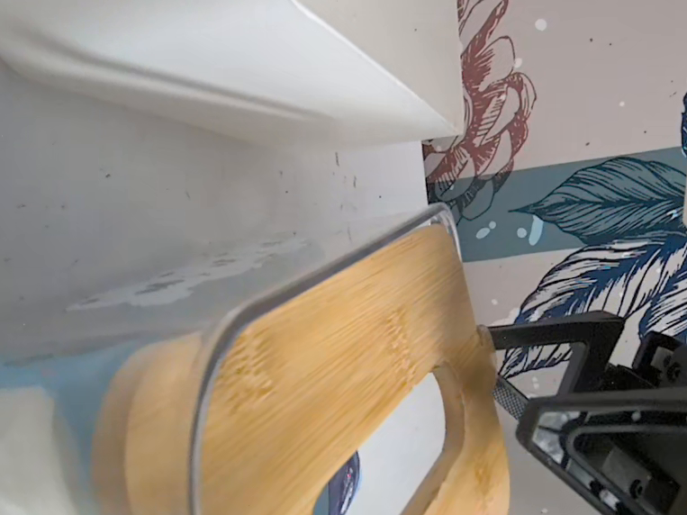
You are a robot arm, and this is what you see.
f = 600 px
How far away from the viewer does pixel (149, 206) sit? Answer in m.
Approximately 0.238 meters
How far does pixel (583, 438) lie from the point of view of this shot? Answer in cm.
Approximately 19.6 centimeters
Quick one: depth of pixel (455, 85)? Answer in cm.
Approximately 33.4 centimeters
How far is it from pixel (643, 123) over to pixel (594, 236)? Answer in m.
Approximately 0.109 meters
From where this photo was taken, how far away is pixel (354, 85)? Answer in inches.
Approximately 8.6 inches
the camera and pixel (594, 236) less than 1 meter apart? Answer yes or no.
Yes
